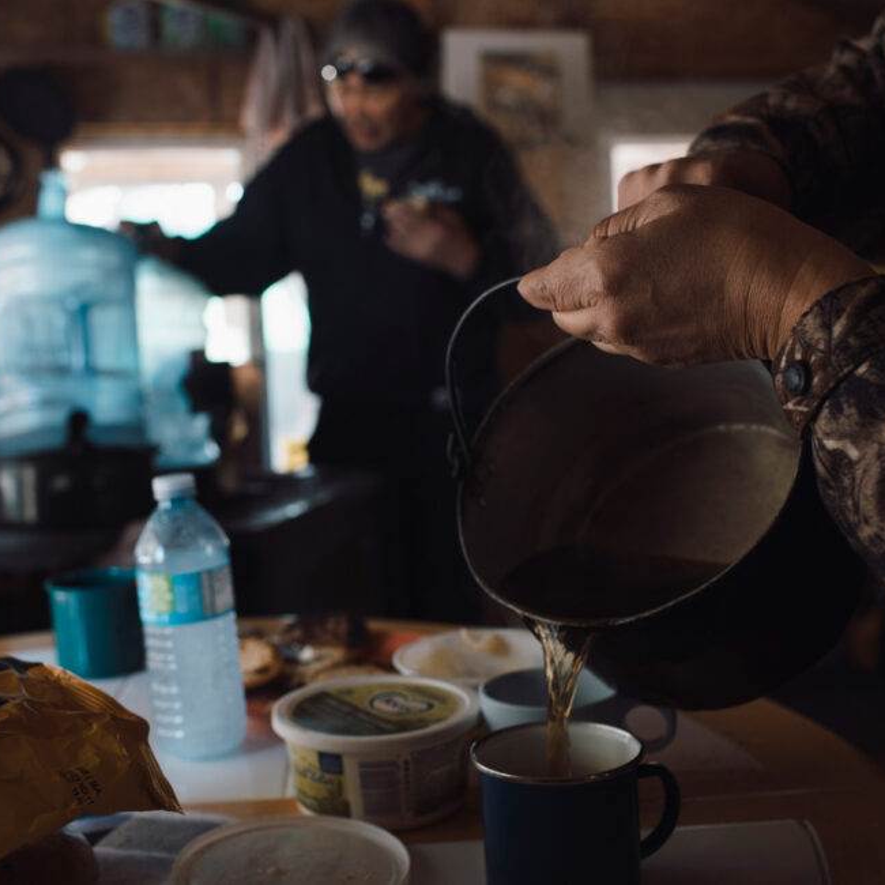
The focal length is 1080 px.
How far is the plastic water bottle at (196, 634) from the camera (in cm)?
113.8
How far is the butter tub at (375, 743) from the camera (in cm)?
92.4
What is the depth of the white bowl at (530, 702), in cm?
101.4
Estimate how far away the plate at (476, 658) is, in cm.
122.3
